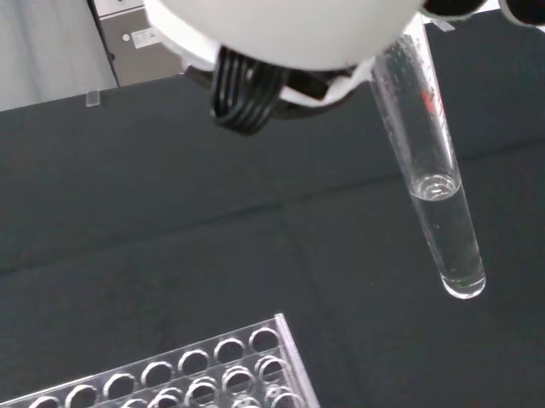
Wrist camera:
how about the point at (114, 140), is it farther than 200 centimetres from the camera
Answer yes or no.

no

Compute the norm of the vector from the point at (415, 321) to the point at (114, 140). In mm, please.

Straight line: 440 millimetres.

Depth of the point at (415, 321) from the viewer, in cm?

43.7 centimetres or so.

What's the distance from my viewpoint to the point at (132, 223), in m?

I'd estimate 0.554 metres.

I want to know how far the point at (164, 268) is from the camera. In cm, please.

Somewhere near 50.3 centimetres.

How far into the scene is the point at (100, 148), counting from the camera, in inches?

That's 26.1 inches.

